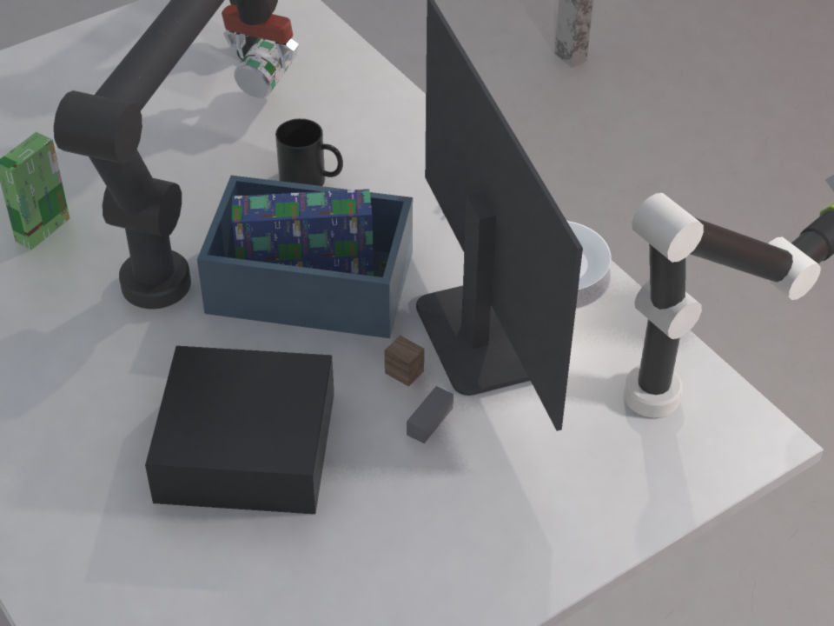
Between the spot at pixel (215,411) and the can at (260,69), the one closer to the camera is the spot at pixel (215,411).
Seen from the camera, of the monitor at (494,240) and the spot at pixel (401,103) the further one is the spot at pixel (401,103).
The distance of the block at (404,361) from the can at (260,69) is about 0.68 m.
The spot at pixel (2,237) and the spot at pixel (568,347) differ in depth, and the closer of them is the spot at pixel (568,347).
